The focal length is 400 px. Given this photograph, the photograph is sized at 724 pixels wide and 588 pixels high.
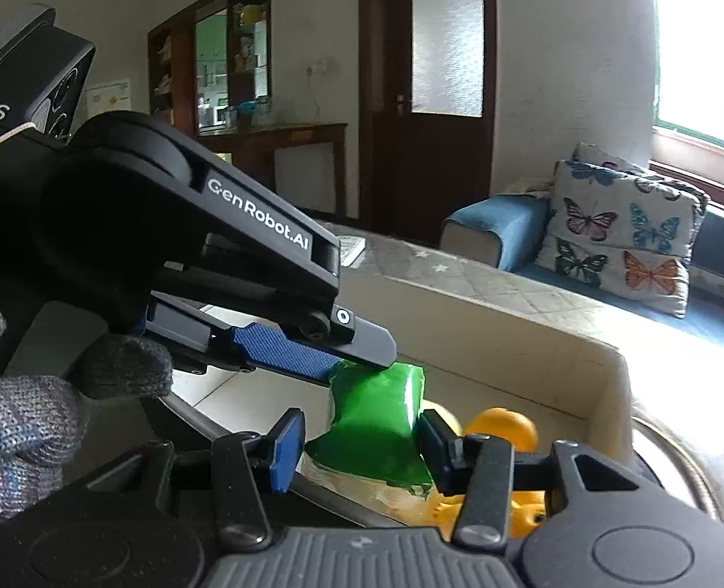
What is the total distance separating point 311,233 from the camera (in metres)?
0.114

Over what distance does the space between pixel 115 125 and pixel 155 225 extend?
0.087 ft

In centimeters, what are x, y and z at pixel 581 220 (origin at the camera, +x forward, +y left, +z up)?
(133.6, -82.1, 28.8)

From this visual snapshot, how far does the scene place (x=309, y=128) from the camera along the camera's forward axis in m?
2.195

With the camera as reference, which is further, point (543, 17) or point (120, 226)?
point (543, 17)

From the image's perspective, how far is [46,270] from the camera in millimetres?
82

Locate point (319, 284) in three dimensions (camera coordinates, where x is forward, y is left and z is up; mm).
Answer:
(112, 12, 3)

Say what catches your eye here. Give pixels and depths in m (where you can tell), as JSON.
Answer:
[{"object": "glass-fronted cabinet", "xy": [232, 54]}, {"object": "blue sofa", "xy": [491, 233], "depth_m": 1.169}, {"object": "butterfly-print cushion", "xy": [621, 233], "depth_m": 1.236}, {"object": "dark wooden door", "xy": [432, 92], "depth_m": 2.234}]

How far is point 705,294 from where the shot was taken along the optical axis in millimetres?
1186

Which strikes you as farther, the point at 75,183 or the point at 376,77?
the point at 376,77

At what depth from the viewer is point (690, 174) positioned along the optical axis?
1483 mm

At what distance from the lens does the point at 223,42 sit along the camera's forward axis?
3.134 meters

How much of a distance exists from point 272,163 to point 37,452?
2.983m

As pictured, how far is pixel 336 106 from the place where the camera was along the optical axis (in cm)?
236.5

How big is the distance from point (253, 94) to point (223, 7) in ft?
3.280

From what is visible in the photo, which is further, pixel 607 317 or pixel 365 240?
pixel 365 240

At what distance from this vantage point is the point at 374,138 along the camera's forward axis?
2.343 meters

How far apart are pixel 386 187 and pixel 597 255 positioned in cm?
151.0
